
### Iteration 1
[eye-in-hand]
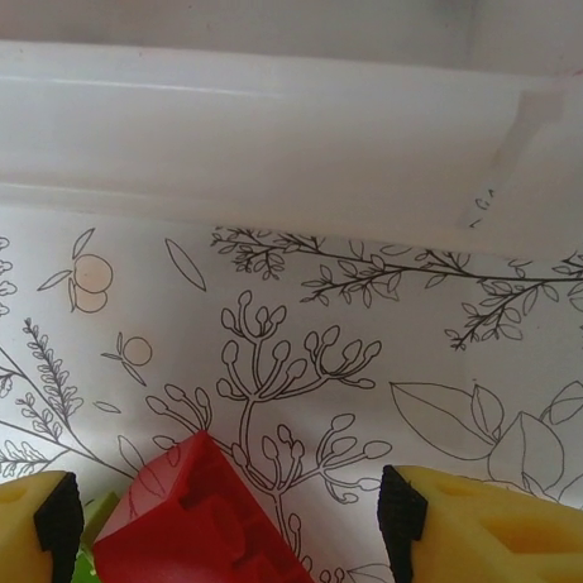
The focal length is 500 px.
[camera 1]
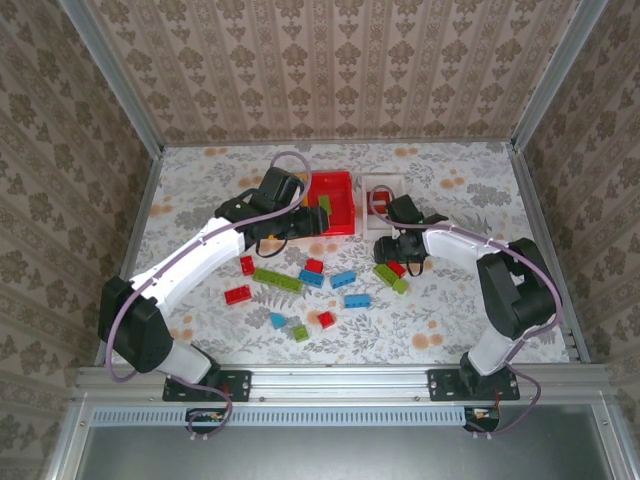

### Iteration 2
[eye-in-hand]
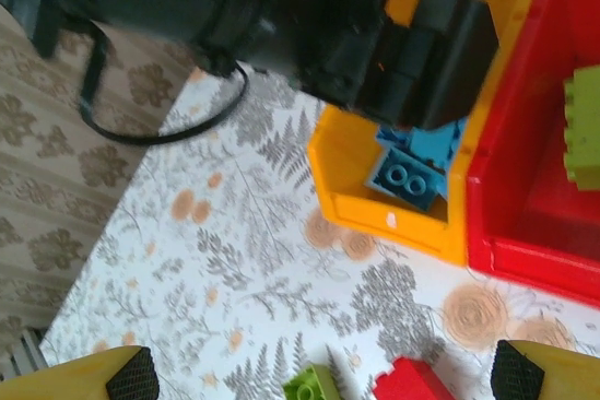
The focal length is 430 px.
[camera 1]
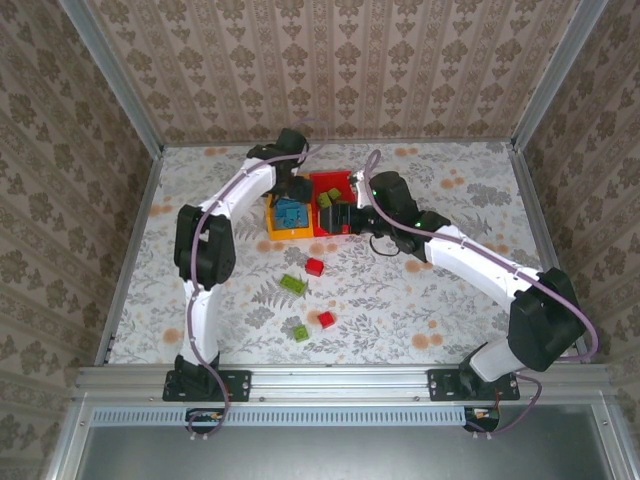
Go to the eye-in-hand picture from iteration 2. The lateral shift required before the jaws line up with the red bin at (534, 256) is 11.5 centimetres right.
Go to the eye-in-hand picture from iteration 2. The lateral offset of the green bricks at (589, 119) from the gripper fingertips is 14.8 centimetres right.
